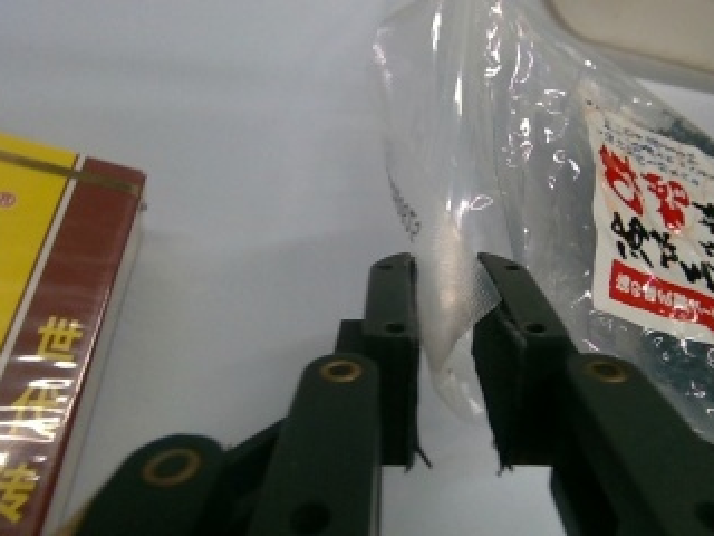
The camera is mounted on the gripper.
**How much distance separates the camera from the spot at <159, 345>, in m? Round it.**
0.11

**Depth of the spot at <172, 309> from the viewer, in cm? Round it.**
11

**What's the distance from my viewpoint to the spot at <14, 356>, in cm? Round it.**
8

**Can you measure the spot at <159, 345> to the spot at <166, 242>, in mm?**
25

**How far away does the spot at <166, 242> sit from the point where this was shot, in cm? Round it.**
12

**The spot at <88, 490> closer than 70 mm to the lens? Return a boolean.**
False

